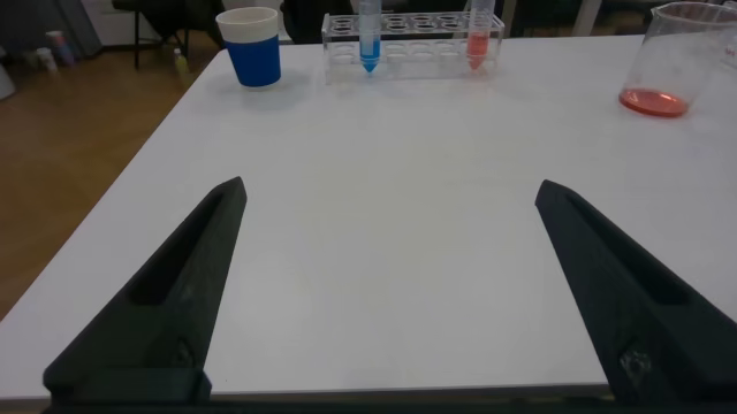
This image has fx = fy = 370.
Q: Give me the range from the camera to the surface at (303, 50). Report lengths in inches. Answer in a sentence.
A: The camera is 24.4 inches from the surface at (303, 50).
Q: Seen from the camera, which is farther off, the surface at (108, 105) or the surface at (608, 119)? Answer in a sentence.
A: The surface at (108, 105), it's more distant.
Q: How far away from the viewer does the surface at (531, 327) sit in inches? Tell me briefly.
A: 9.4 inches or so.
